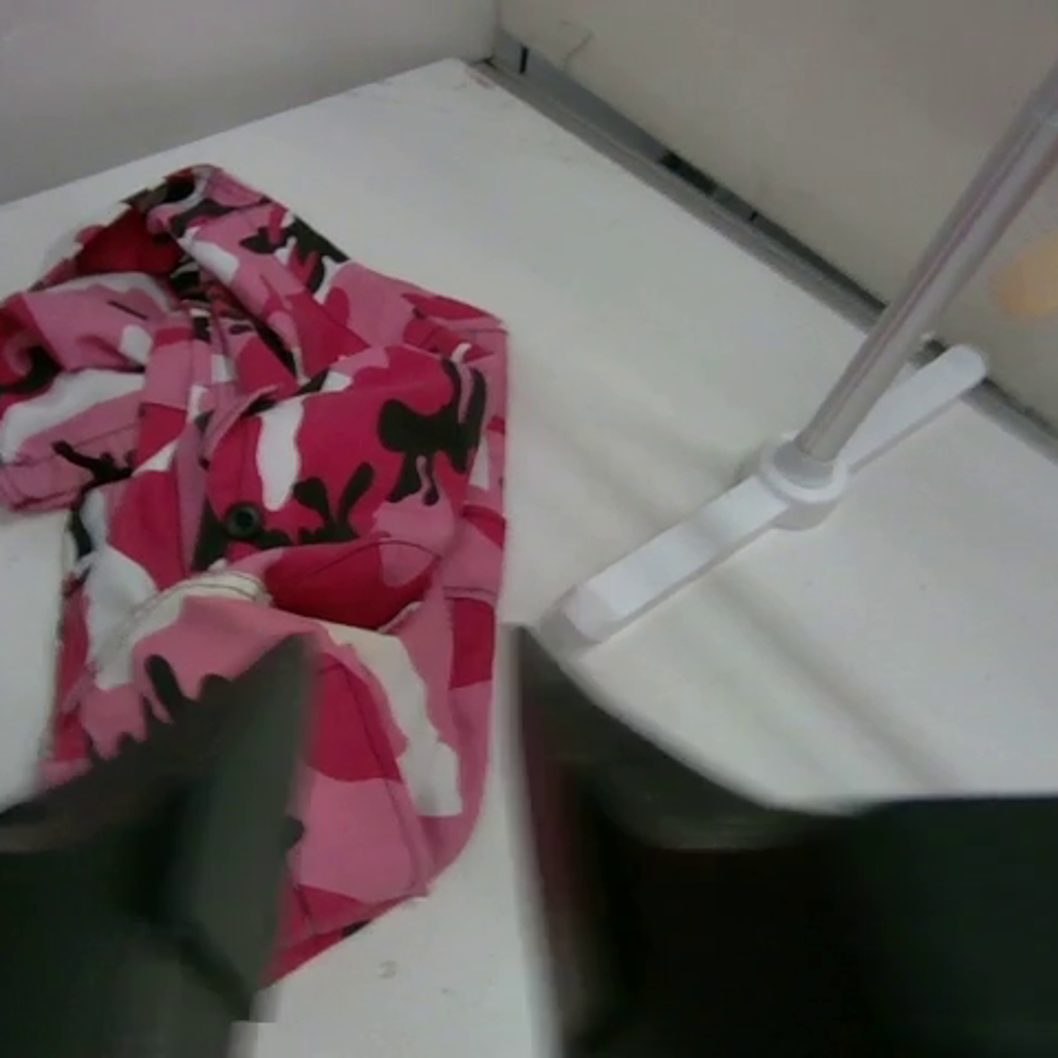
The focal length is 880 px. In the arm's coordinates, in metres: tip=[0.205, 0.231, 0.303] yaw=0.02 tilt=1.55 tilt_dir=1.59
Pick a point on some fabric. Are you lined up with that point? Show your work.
Fabric: pixel (265, 428)
Where the gripper would land if lowered straight down: (394, 995)
Gap right in the image ~ -0.070 m
Gap up in the image ~ 0.228 m
Image right, in the arm's axes = (cos(yaw), sin(yaw)) = (cos(0.02), sin(0.02)) = (1.000, 0.020)
Image up, in the arm's axes = (-sin(yaw), cos(yaw)) = (-0.020, 1.000)
Move = gap right * image right + gap up * image up = -0.070 * (1.000, 0.020) + 0.228 * (-0.020, 1.000) = (-0.075, 0.227) m
Target = tip + move = (0.205, 0.231) + (-0.075, 0.227) = (0.130, 0.458) m
Distance to move = sqrt((-0.075)**2 + 0.227**2) = 0.239 m
Lined up (within 0.02 m)? 0.239 >= 0.02, so no
